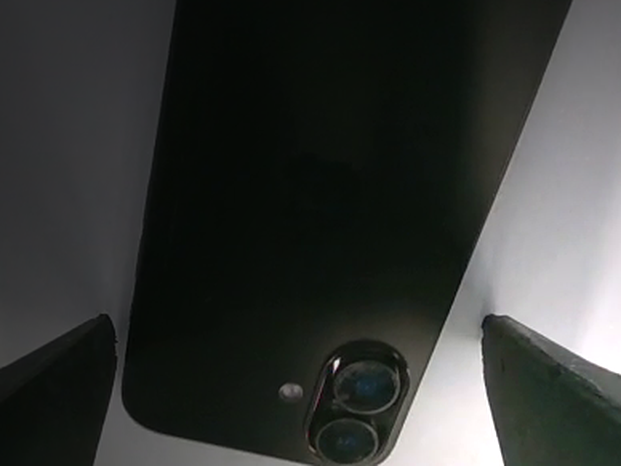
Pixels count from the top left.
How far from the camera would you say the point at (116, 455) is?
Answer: 16.8 cm
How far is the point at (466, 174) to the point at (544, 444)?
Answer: 5.6 cm
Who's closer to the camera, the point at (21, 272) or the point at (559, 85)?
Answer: The point at (559, 85)
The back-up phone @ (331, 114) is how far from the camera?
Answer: 12.9 cm
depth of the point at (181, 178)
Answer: 13.4 cm
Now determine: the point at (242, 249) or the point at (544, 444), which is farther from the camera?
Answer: The point at (242, 249)
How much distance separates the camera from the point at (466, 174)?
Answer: 13.3 cm
